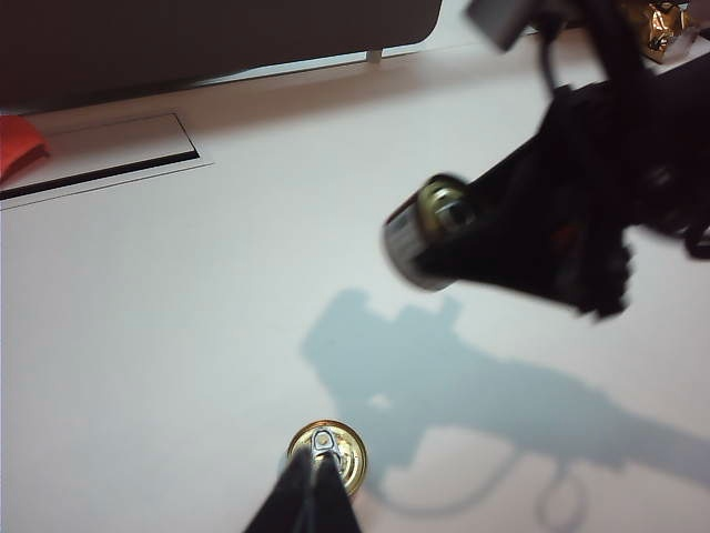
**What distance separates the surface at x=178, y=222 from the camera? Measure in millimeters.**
508 mm

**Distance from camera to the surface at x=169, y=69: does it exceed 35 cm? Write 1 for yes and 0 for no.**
1

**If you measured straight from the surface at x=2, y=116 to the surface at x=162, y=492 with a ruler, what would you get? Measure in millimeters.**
454 mm

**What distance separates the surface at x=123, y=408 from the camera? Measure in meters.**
0.379 m

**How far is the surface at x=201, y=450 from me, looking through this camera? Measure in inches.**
14.4 in

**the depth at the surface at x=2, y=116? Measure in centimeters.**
54.6 cm

